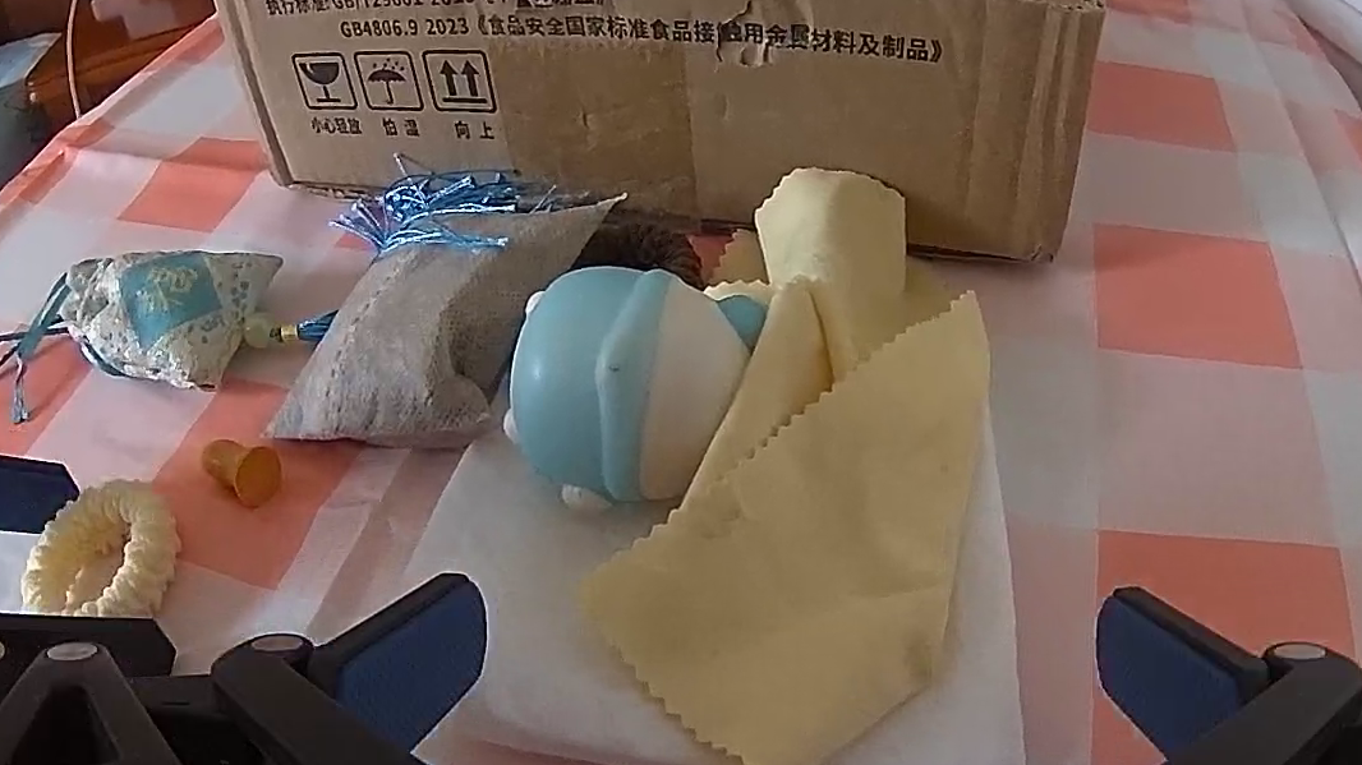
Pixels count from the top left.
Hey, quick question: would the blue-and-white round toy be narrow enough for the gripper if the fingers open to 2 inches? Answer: Yes
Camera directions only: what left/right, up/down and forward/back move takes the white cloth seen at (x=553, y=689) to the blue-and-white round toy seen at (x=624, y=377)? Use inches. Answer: 0.4 inches right, then 2.0 inches up, then 0.6 inches forward
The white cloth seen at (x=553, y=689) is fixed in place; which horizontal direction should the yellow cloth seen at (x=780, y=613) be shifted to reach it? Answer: Left
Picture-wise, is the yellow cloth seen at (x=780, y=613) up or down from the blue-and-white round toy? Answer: Down
